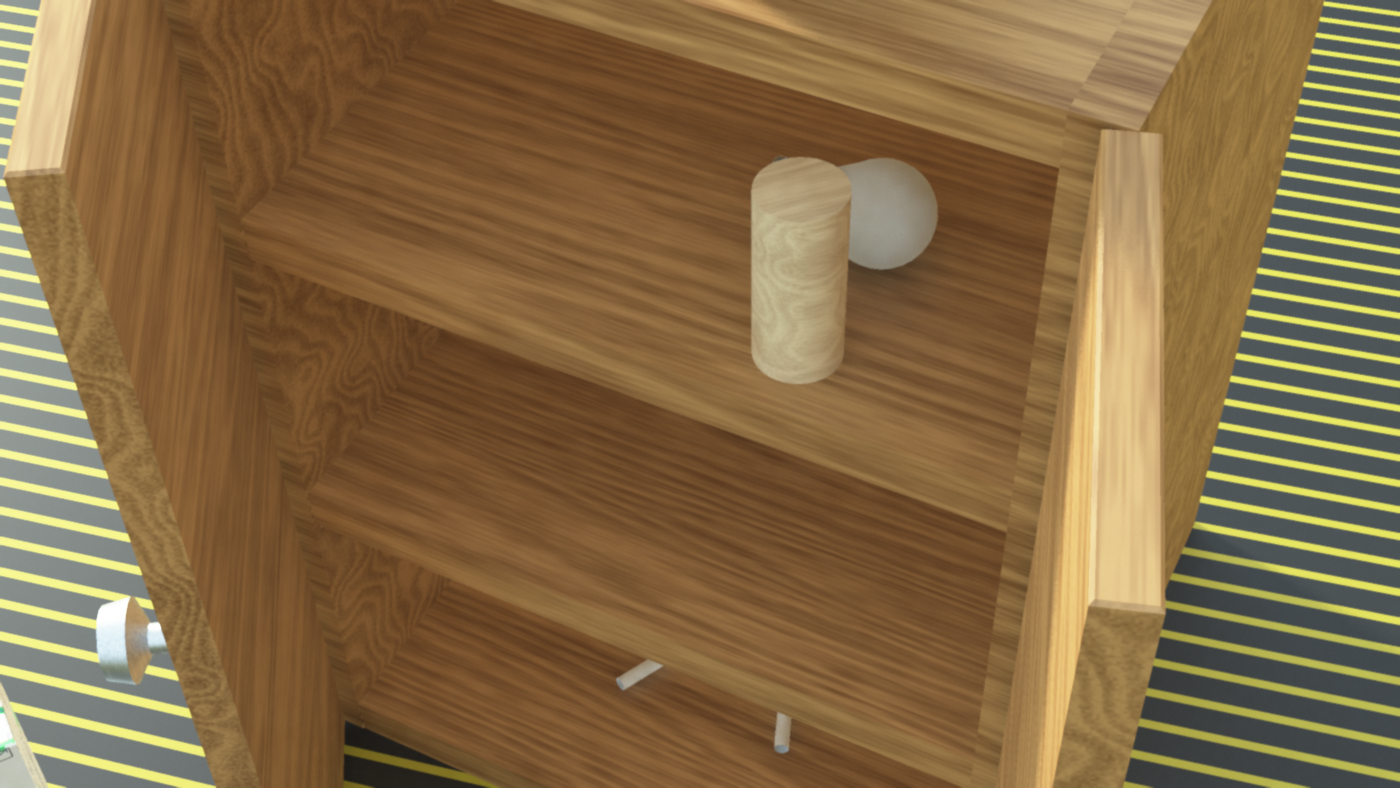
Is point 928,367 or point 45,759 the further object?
point 45,759

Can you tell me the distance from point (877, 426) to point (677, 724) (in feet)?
0.958

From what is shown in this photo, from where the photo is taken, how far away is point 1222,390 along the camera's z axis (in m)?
0.849

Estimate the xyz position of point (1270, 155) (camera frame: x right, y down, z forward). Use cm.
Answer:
(20.6, -8.6, 72.6)

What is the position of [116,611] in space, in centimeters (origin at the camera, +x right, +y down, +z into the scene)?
(-18.1, 6.8, 62.4)

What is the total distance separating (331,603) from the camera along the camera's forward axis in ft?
2.627

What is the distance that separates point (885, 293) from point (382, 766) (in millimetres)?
351

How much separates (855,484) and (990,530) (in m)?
0.053

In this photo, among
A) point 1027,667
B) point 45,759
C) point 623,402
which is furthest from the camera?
point 45,759

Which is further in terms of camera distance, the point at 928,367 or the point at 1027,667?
the point at 928,367

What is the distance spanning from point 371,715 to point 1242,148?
43.3 centimetres

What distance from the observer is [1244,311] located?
0.825 meters

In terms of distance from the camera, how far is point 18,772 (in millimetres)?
688

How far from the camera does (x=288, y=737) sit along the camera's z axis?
0.710 meters

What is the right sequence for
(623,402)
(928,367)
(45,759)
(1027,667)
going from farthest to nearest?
1. (45,759)
2. (623,402)
3. (928,367)
4. (1027,667)

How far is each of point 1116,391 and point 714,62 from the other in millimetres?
156

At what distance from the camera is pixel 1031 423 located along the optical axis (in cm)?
54.4

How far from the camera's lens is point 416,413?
78.0cm

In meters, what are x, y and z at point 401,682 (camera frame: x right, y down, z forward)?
(-0.128, 0.123, 0.858)

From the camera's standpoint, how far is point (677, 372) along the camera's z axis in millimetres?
603

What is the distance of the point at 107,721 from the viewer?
86.8cm

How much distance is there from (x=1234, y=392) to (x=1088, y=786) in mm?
613
